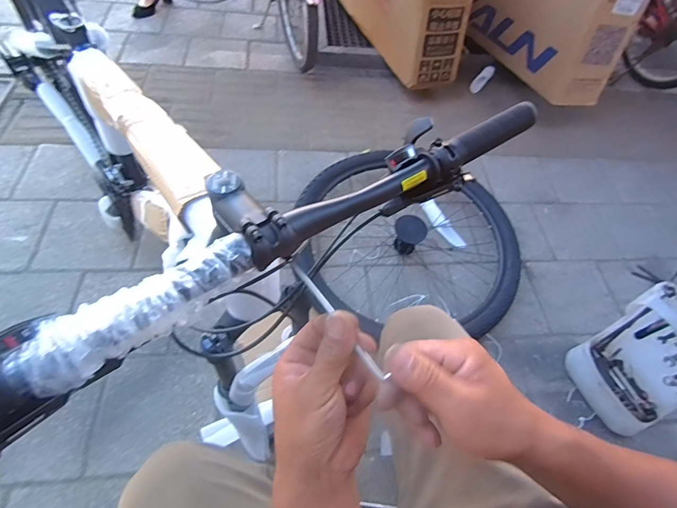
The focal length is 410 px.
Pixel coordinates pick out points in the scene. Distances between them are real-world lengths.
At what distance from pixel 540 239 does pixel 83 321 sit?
128.3 centimetres

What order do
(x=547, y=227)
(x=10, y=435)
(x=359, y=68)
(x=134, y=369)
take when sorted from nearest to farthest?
(x=10, y=435)
(x=134, y=369)
(x=547, y=227)
(x=359, y=68)

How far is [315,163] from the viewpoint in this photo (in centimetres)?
136.7

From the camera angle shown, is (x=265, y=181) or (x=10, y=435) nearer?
(x=10, y=435)

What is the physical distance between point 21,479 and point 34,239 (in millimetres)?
578

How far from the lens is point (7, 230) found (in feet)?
3.691

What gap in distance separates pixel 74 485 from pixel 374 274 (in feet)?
2.536

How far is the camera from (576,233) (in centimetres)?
131.7

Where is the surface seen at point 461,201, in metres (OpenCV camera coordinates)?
(0.386, -0.163, 1.259)

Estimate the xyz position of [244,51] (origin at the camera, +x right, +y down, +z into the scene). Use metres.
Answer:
(-0.383, -0.841, 1.737)

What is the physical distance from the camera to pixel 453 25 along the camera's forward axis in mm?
1373

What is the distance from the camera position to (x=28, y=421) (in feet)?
0.911

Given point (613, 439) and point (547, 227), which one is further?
point (547, 227)

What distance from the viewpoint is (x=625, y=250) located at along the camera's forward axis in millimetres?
1329

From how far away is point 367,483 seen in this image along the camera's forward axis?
2.839 feet

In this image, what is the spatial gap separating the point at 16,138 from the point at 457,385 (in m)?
1.589

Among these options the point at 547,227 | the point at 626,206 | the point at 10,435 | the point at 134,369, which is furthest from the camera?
the point at 626,206

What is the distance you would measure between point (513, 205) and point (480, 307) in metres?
0.467

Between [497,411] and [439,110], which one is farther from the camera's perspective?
[439,110]

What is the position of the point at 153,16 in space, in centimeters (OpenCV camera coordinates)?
(-79.6, -103.6, 185.2)

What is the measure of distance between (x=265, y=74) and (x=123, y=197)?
0.881 m

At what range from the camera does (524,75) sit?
5.257 feet

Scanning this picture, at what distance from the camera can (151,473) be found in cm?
45.5
